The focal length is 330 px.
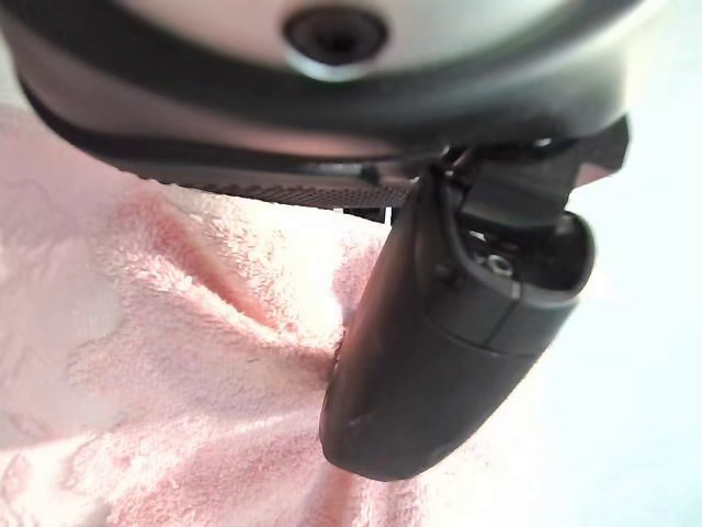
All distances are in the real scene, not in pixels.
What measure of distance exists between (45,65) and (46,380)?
0.409 ft

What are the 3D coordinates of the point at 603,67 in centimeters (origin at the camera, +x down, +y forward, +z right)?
(-2.6, 4.0, 3.1)

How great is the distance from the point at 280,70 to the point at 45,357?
0.143 meters

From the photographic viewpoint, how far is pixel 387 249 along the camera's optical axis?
6.9cm

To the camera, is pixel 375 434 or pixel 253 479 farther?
pixel 253 479

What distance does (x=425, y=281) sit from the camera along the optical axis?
58mm

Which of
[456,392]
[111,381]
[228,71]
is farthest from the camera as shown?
[111,381]

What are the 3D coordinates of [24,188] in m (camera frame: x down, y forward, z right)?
(-0.033, 0.124, -0.124)

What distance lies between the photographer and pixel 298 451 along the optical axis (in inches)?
4.88

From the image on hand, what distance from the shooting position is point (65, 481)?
0.406 feet

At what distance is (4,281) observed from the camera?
0.123 meters

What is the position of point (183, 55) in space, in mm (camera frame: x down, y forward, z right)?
(-28, 42, -21)

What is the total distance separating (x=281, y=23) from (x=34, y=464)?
0.172m

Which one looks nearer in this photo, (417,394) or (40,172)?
(417,394)

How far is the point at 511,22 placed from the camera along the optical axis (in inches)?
1.43

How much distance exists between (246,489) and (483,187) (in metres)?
0.134

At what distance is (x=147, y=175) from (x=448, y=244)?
0.181 ft

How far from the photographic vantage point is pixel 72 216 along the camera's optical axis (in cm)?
12.5

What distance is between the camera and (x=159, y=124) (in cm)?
5.0

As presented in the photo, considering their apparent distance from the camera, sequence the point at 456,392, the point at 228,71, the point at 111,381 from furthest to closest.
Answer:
the point at 111,381, the point at 456,392, the point at 228,71

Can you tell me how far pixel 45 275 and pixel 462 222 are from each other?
0.495ft

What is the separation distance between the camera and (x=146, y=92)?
0.150 ft
